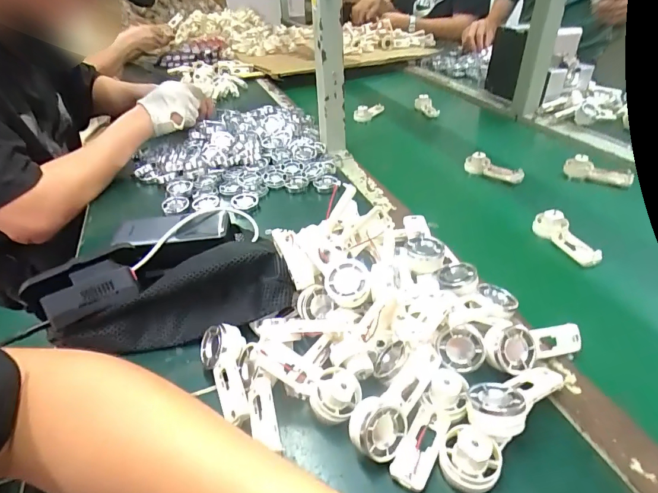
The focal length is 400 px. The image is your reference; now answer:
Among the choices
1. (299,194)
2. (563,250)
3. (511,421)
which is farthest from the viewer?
(299,194)

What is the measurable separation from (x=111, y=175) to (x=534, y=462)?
0.671 metres

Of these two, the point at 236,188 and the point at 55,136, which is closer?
the point at 236,188

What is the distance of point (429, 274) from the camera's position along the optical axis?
0.403 metres

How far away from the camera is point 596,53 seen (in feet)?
4.280

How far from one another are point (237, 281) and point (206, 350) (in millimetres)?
69

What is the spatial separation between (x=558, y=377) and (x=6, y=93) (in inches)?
31.66

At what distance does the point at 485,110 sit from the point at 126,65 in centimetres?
117.0

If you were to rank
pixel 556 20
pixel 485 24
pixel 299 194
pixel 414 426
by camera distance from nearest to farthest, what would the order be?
pixel 414 426 < pixel 299 194 < pixel 556 20 < pixel 485 24

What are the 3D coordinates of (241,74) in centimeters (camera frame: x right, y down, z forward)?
(-26.0, -51.3, 118.3)

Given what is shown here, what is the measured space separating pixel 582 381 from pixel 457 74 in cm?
97.2

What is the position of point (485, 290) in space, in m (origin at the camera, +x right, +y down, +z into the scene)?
(0.150, 0.043, 0.382)

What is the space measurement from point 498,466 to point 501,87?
957mm

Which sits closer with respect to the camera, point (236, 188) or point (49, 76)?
point (236, 188)

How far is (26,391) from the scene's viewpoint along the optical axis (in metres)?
0.247

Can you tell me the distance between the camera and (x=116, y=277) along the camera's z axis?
1.237 ft

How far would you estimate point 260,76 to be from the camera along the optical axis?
1.123m

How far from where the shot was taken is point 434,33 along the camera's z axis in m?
1.515

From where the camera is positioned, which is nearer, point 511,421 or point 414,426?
point 511,421

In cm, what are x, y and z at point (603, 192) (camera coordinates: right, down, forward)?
(41.1, -8.0, 59.6)

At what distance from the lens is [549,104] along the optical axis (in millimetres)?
816

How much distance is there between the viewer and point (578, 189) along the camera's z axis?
0.608 metres

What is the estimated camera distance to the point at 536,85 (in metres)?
0.816
